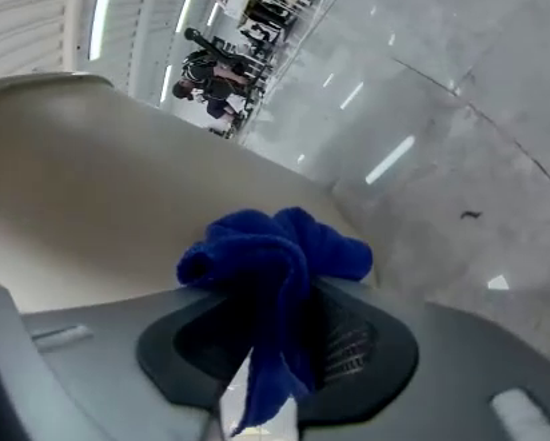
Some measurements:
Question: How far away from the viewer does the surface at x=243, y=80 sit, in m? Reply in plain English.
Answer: The surface at x=243, y=80 is at a depth of 1.956 m.

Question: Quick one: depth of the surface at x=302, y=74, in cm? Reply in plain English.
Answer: Along the camera's viewing axis, the surface at x=302, y=74 is 66.6 cm out.

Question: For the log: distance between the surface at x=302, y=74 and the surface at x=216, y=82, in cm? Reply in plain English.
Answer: Between the surface at x=302, y=74 and the surface at x=216, y=82, the distance is 176.2 cm.

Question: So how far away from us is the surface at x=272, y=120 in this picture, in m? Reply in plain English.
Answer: The estimated depth of the surface at x=272, y=120 from the camera is 0.852 m.

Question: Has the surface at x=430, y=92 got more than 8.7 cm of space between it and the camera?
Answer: Yep

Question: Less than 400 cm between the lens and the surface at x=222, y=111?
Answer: Yep

